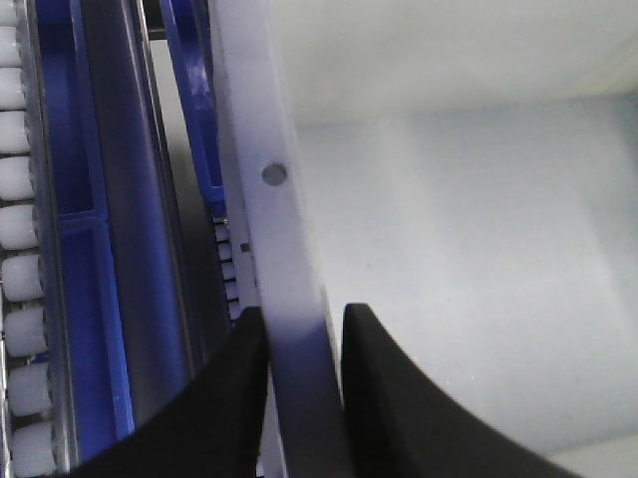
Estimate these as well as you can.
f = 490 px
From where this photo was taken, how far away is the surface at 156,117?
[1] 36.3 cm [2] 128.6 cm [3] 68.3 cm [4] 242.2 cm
1

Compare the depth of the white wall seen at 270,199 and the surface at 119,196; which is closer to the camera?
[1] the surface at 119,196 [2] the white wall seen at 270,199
2

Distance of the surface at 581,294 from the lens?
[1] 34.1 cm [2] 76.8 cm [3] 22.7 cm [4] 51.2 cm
1

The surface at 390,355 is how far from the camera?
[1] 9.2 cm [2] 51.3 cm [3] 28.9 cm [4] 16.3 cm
1

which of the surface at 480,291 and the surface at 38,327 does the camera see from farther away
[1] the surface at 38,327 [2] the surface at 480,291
2

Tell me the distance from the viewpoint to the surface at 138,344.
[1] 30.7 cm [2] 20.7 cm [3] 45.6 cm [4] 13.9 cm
1

